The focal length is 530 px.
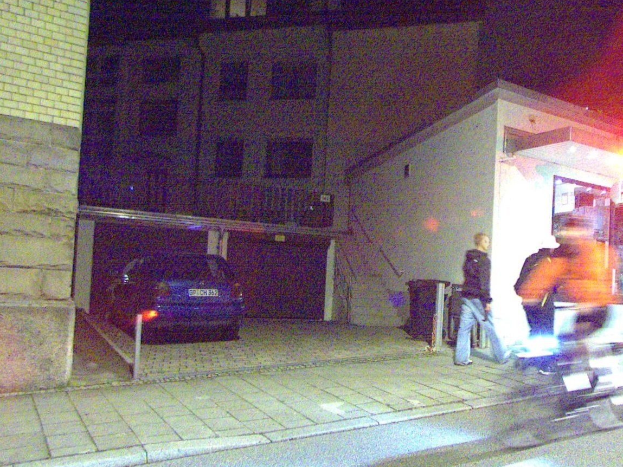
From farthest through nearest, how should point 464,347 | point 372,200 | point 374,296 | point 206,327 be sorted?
point 372,200
point 374,296
point 206,327
point 464,347

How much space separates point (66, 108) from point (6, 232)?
137 centimetres

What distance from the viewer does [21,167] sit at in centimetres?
546

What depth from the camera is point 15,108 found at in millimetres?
5444

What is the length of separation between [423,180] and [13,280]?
27.3 feet

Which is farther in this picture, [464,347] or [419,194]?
[419,194]

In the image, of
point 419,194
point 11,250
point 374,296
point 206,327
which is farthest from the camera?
point 374,296

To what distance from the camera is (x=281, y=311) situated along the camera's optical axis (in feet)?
43.8

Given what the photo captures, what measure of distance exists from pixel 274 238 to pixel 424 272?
3956 millimetres

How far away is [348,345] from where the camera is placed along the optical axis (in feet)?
27.0

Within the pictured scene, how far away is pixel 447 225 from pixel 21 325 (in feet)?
24.6

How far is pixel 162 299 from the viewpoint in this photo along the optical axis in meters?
7.89

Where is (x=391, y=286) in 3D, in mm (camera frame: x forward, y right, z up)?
(12870, 1928, -1242)

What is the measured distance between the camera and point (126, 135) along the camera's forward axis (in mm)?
19858

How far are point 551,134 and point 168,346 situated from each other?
259 inches

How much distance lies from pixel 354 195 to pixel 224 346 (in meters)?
9.03

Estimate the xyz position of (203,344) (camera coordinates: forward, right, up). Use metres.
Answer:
(7.93, -1.61, -1.61)

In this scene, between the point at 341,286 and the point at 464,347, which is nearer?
the point at 464,347

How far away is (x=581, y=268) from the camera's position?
16.8 feet

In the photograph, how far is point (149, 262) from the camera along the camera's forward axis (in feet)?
25.9

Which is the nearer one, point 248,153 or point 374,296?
point 374,296

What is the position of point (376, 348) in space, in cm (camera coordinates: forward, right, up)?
(792, 97, -165)

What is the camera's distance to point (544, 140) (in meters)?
8.33
